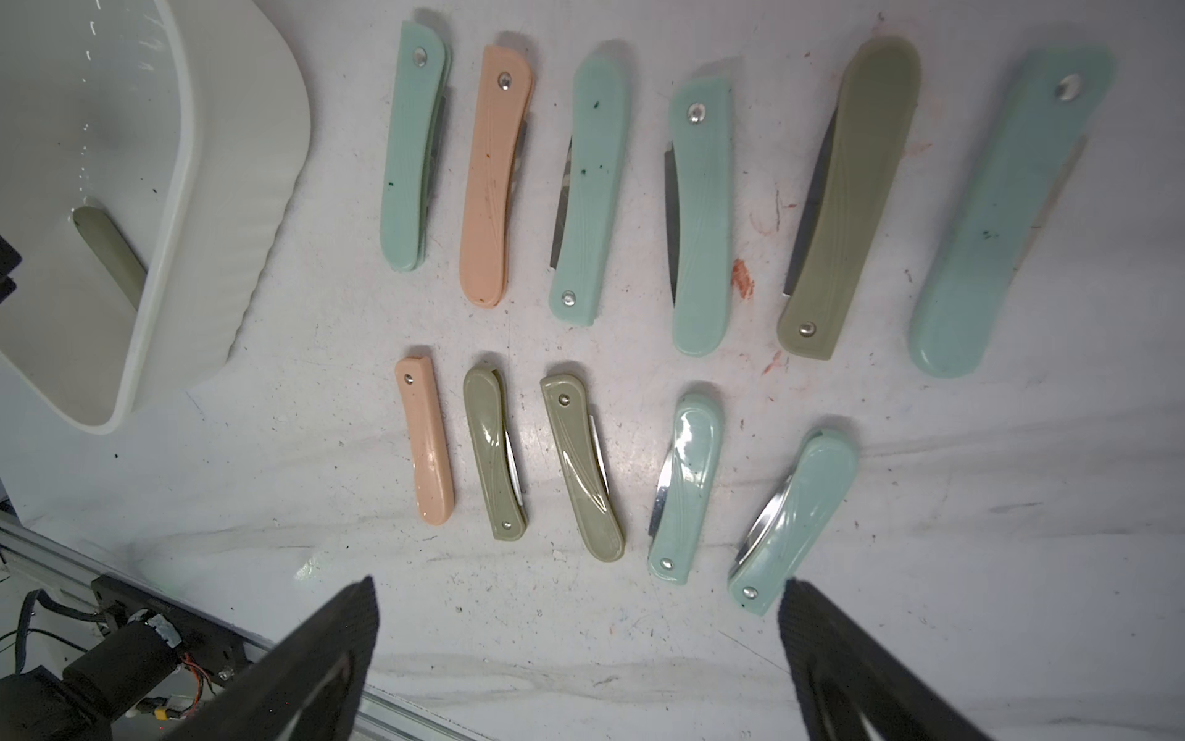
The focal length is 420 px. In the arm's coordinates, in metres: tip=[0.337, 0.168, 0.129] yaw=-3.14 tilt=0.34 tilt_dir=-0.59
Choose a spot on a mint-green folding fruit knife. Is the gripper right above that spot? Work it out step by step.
Mint-green folding fruit knife: at (421, 68)
Going straight down, the gripper lands at: (644, 415)
Error right in the image ≈ -0.101 m
Error up in the image ≈ 0.141 m
Image right, in the arm's axes = (cos(yaw), sin(yaw)) = (cos(-3.14), sin(-3.14)) = (-1.000, -0.002)
Image up, in the arm's axes = (-sin(yaw), cos(yaw)) = (0.002, -1.000)
Move = error right * image right + error up * image up = -0.101 * (-1.000, -0.002) + 0.141 * (0.002, -1.000) = (0.101, -0.141) m
Goal = tip + move = (0.337, 0.168) + (0.101, -0.141) = (0.438, 0.027) m
Length of the move = sqrt(0.101^2 + (-0.141)^2) = 0.173 m
Lined up (within 0.02 m)? 0.173 >= 0.02, so no
